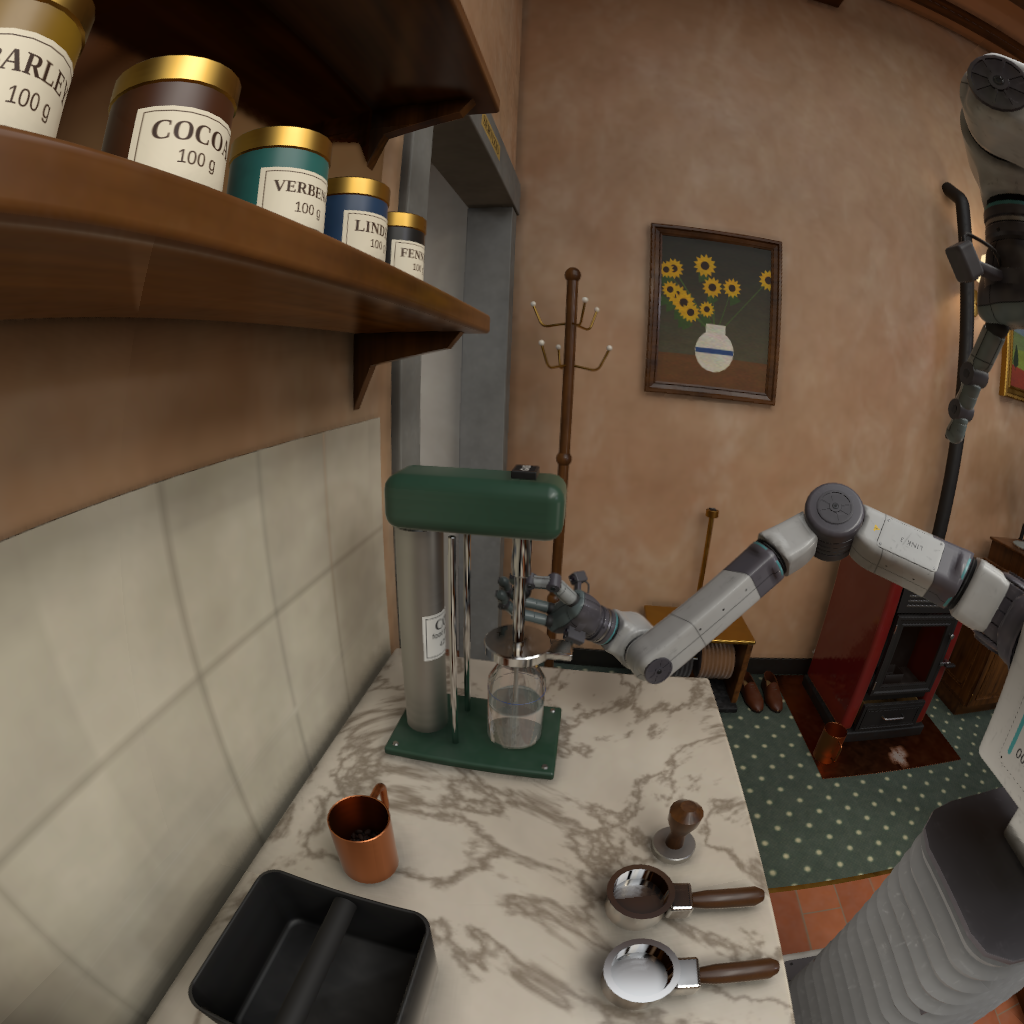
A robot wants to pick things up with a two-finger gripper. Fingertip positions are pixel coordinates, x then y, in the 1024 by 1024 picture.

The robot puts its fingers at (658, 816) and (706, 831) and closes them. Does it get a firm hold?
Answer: Yes

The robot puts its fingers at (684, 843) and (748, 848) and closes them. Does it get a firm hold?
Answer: No

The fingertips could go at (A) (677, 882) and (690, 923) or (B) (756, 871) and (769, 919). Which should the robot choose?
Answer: A

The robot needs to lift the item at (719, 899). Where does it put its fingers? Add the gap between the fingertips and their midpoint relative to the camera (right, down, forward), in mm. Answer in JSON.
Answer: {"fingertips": [[682, 878], [691, 929]], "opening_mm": 72, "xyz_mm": [195, 437, 414]}

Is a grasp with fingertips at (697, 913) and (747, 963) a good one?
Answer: No

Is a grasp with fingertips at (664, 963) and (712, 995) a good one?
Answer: No

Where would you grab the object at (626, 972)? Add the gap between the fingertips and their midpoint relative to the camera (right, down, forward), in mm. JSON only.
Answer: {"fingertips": [[677, 1010], [689, 950]], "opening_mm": 75, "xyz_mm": [170, 464, 319]}

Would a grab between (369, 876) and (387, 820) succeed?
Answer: Yes

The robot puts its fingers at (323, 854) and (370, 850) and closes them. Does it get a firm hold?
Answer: No

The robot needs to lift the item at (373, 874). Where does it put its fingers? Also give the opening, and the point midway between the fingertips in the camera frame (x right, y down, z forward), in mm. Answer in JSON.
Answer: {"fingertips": [[330, 858], [405, 841]], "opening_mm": 86, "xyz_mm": [-154, 363, 436]}

